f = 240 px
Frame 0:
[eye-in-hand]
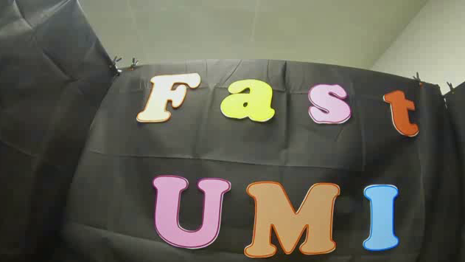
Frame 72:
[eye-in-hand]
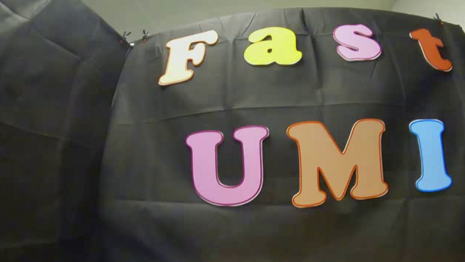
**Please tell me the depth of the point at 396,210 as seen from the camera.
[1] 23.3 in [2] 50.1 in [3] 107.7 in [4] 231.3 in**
1

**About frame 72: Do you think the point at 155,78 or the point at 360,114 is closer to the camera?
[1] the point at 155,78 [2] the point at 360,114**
2

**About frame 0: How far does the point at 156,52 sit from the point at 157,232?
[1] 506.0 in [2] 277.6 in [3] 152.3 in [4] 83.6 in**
4

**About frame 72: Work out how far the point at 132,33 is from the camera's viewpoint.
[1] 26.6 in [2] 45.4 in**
2

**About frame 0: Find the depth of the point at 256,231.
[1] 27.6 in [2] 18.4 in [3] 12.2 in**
1

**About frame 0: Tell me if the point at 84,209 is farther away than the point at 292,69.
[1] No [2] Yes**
1

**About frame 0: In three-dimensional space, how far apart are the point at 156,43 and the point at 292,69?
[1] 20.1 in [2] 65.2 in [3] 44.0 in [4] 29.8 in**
2

